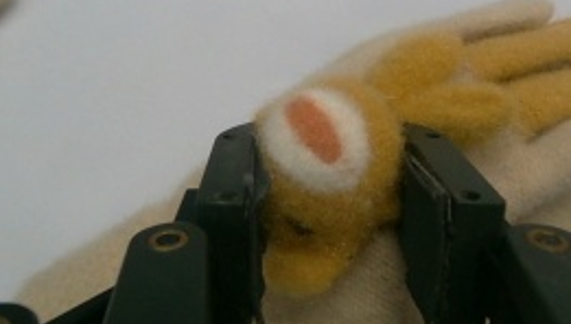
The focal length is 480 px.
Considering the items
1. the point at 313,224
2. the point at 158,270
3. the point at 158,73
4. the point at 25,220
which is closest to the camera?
the point at 158,270

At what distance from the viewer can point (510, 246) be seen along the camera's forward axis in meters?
0.069

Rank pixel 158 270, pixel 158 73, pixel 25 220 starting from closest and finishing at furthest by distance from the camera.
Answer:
pixel 158 270 < pixel 25 220 < pixel 158 73

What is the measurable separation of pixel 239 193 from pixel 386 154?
0.032 m

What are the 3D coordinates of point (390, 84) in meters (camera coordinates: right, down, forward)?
(0.025, -0.019, 0.114)

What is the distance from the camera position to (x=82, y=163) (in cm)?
16.9

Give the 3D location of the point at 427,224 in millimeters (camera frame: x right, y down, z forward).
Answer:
(24, 10, 81)

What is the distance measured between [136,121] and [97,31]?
5.2 cm

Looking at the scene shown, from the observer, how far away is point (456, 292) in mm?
76

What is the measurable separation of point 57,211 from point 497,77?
0.144 metres

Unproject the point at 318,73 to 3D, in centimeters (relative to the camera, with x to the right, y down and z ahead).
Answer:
(1.1, -3.1, 16.4)

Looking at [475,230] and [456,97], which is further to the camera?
[456,97]

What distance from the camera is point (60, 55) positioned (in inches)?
7.58

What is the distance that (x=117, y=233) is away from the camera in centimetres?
15.3

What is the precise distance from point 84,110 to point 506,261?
0.517 ft

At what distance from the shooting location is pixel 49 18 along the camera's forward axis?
0.668ft

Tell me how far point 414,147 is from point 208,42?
4.61 inches

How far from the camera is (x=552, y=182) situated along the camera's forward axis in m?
0.105

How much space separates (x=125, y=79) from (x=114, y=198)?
49mm

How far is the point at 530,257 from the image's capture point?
0.216 feet

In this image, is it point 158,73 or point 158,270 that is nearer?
point 158,270

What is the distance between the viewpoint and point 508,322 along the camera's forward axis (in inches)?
2.70

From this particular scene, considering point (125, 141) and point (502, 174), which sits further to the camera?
point (125, 141)
